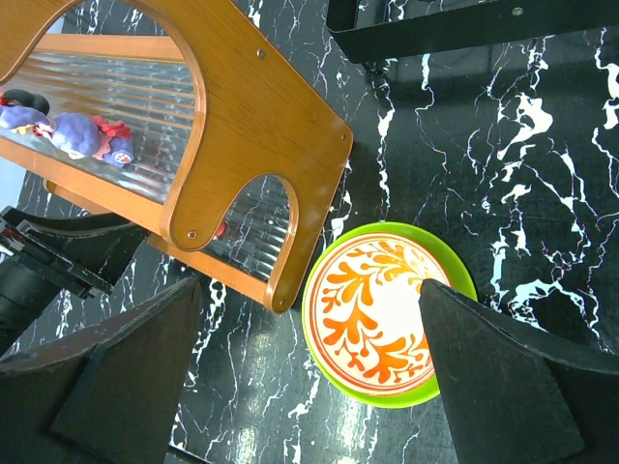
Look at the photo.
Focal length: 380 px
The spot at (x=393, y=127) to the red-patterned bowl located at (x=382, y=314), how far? 177 mm
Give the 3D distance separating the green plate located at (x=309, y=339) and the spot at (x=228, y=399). 156 mm
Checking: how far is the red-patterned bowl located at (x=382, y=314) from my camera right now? 313 mm
